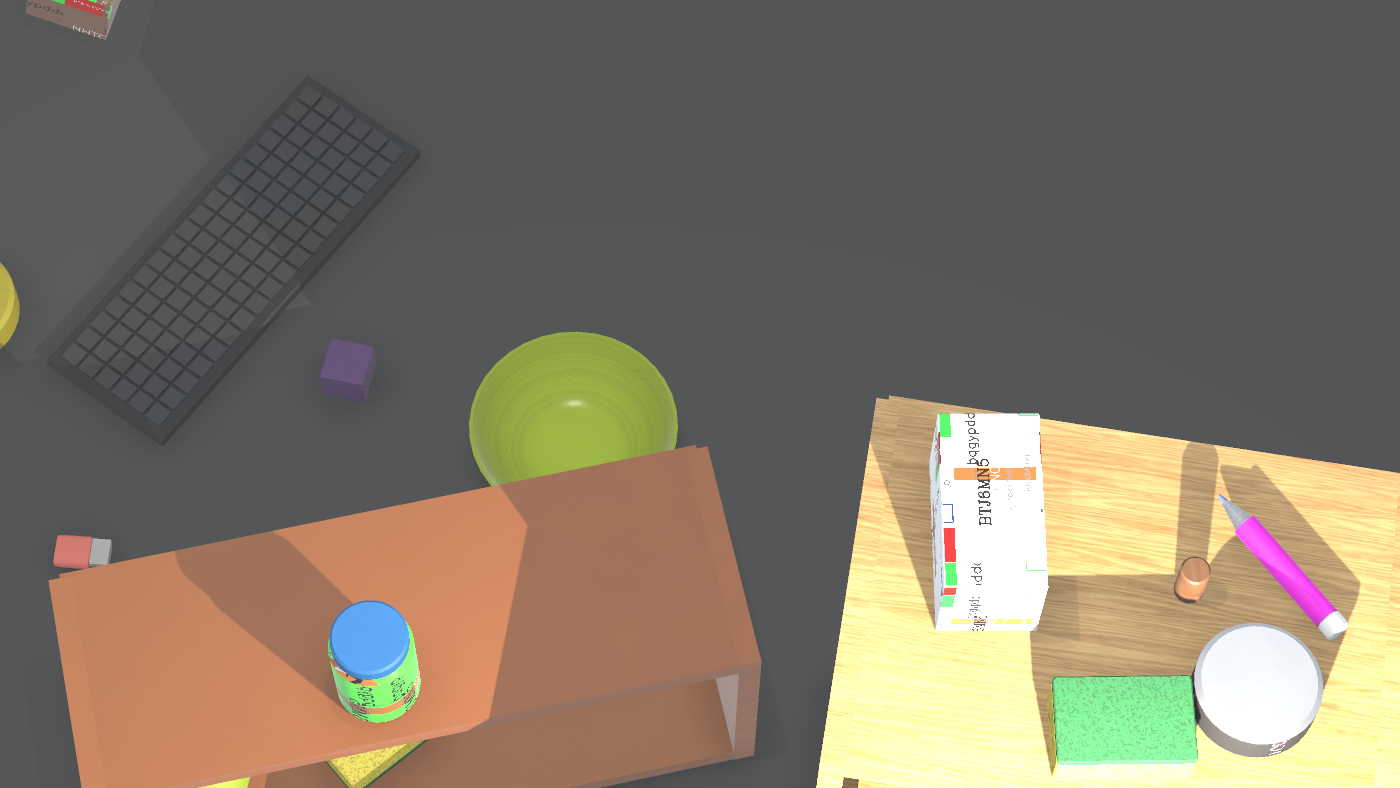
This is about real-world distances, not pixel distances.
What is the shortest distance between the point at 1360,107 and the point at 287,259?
0.98 metres

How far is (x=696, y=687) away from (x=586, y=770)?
0.382 ft

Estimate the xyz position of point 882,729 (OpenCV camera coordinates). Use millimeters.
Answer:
(121, 222, 2277)

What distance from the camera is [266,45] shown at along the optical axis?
10.292 ft

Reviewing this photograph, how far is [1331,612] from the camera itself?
2.30 m

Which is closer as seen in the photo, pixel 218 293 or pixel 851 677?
pixel 851 677

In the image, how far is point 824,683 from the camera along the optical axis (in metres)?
2.88

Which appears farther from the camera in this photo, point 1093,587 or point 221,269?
point 221,269

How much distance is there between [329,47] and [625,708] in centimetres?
70.2

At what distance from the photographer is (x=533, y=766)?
282.8cm

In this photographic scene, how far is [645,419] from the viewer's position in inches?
116.55

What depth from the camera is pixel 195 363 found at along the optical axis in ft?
9.78

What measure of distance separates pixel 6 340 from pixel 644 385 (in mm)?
561

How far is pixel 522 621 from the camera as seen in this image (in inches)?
104.93

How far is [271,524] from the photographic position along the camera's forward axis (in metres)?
2.94

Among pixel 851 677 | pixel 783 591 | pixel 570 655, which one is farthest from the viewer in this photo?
pixel 783 591

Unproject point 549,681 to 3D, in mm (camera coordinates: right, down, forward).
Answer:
(-116, 221, 2645)
